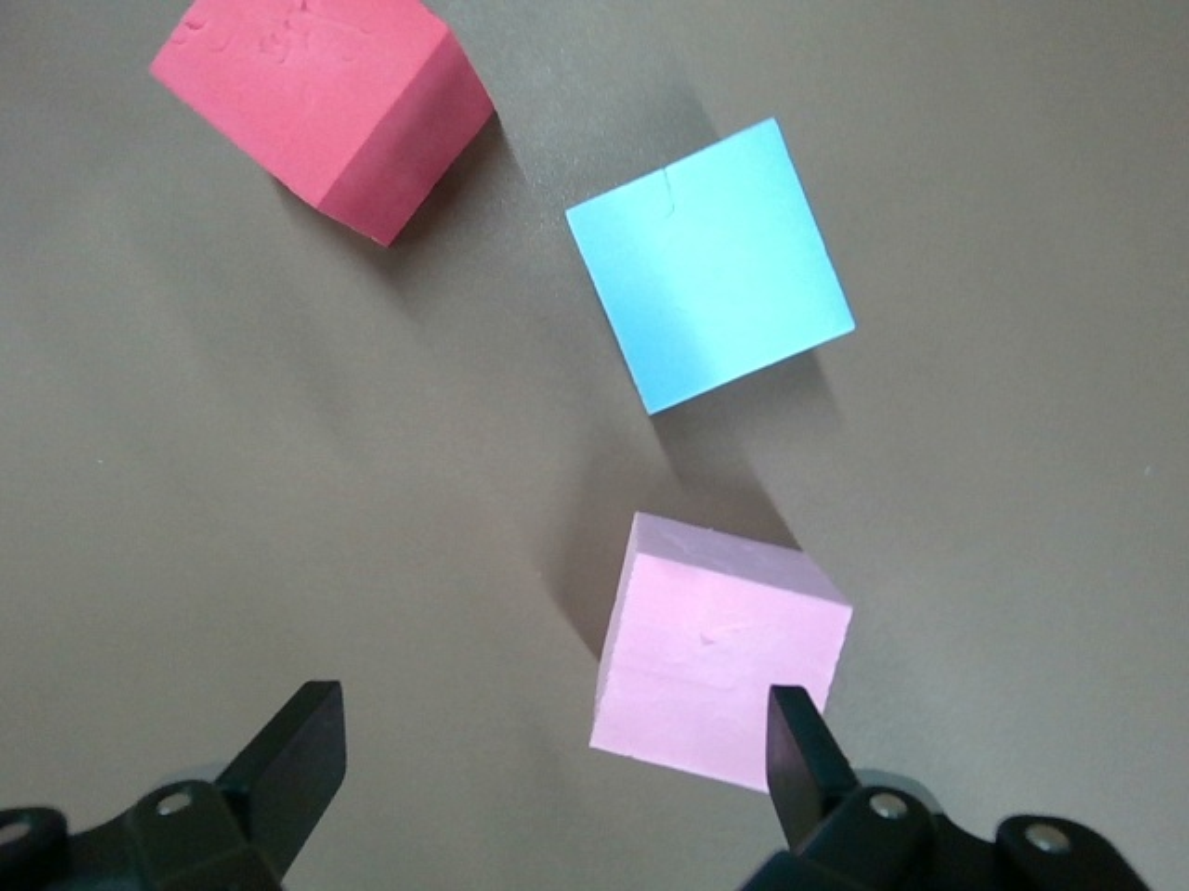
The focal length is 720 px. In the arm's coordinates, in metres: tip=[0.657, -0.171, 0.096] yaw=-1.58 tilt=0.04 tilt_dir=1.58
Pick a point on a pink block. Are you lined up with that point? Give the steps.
Pink block: pixel (353, 97)
Going straight down, the gripper lands at: (584, 598)
Offset right in the image ≈ -0.055 m
Offset up in the image ≈ 0.156 m
Image right, in the arm's axes = (cos(yaw), sin(yaw)) = (cos(-1.58), sin(-1.58)) = (-0.009, -1.000)
Image up, in the arm's axes = (-sin(yaw), cos(yaw)) = (1.000, -0.009)
Move = offset right * image right + offset up * image up = -0.055 * (-0.009, -1.000) + 0.156 * (1.000, -0.009) = (0.156, 0.054) m
Goal = tip + move = (0.657, -0.171) + (0.156, 0.054) = (0.813, -0.117) m
Distance to move = sqrt(0.156^2 + 0.054^2) = 0.165 m
Lined up (within 0.02 m)? 0.165 >= 0.02, so no
